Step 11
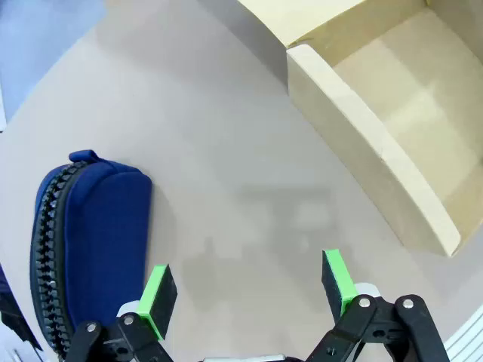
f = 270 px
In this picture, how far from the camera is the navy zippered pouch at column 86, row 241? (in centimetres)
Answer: 19.5
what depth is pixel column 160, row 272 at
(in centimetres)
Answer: 12.5
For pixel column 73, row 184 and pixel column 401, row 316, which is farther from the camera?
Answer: pixel column 73, row 184
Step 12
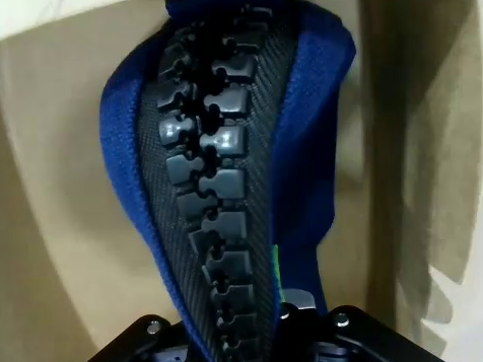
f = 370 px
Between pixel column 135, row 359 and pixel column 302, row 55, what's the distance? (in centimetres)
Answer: 9.2
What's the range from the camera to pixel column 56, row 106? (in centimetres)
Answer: 16.0
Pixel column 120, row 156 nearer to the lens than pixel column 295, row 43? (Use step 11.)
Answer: Nope
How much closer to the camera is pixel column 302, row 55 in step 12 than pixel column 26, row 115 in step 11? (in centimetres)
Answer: 24.4
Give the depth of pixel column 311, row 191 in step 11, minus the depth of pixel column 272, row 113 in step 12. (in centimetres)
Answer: 17.3
